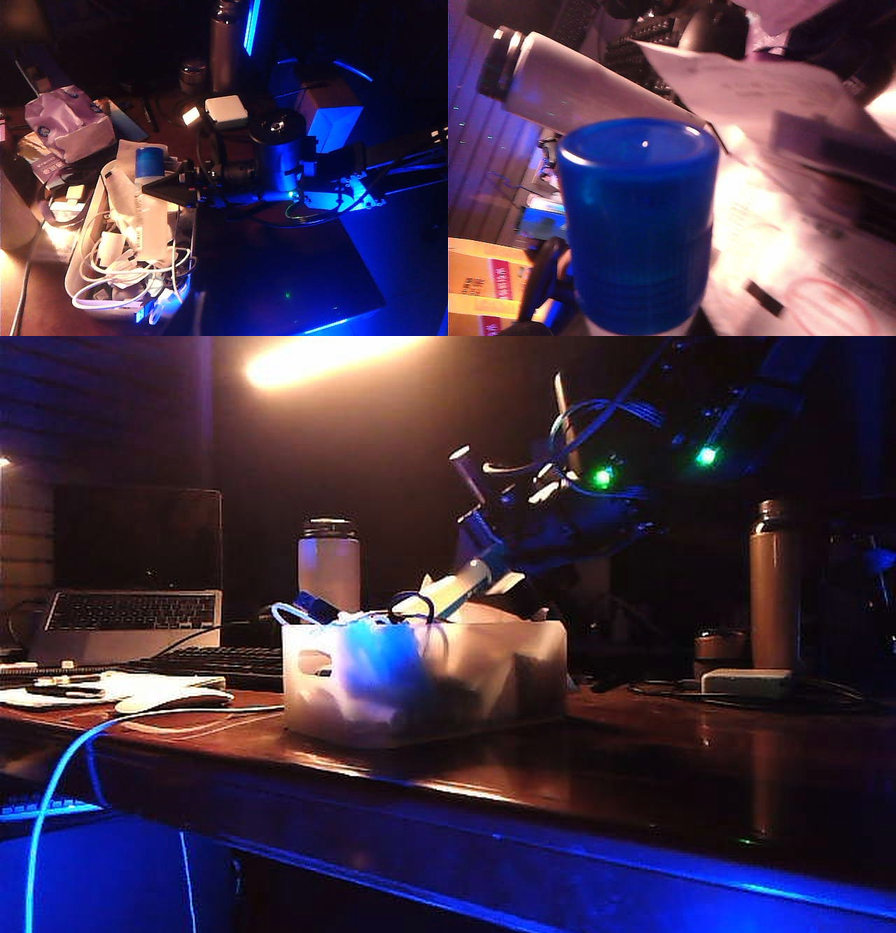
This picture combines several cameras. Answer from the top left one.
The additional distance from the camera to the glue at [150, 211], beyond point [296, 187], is 0.066 m.
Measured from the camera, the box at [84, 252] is 0.421 m away.
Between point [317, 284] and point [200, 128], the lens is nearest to point [200, 128].
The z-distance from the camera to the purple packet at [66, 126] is 0.538 m.
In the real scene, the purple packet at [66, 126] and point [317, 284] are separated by 0.483 m, point to point.
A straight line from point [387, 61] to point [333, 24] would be 0.405 m long.
